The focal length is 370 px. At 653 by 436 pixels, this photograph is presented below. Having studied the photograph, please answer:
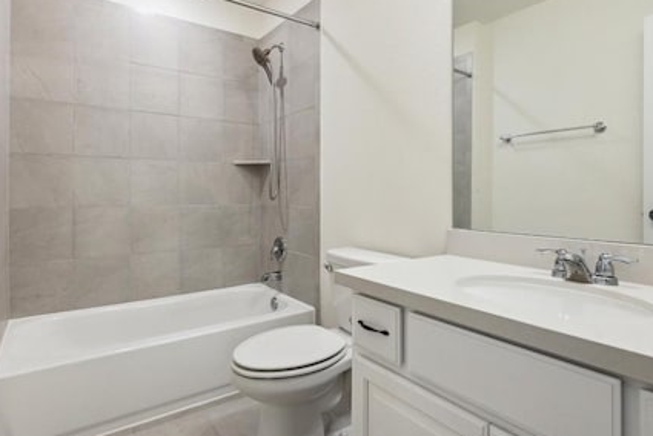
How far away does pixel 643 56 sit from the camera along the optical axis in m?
1.02

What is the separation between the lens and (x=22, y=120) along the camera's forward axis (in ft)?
6.34

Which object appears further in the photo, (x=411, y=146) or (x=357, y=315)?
(x=411, y=146)

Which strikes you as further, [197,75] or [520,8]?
[197,75]

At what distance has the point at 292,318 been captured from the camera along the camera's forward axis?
2.19m

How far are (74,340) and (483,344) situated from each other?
2.20 metres

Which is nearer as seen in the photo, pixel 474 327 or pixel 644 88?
pixel 474 327

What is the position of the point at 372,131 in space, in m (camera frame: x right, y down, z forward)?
(0.22, -0.43, 1.82)

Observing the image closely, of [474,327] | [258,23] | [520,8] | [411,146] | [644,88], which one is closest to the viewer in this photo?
[474,327]

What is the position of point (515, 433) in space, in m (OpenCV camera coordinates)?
(0.37, 0.42, 0.77)

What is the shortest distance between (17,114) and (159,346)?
4.87 feet

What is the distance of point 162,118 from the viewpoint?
2.35 meters

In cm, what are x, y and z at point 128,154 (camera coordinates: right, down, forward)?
(-125, -41, 226)

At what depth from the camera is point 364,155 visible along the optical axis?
1875mm

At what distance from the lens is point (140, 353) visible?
1686 mm

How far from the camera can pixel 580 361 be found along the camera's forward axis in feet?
2.16

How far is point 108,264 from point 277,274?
1.06 metres

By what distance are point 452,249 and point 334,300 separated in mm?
757

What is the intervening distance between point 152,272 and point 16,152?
3.34 ft

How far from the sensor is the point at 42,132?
6.52 feet

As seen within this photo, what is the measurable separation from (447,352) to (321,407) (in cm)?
93

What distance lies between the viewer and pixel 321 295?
7.22 ft

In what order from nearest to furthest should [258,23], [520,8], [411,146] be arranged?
[520,8]
[411,146]
[258,23]
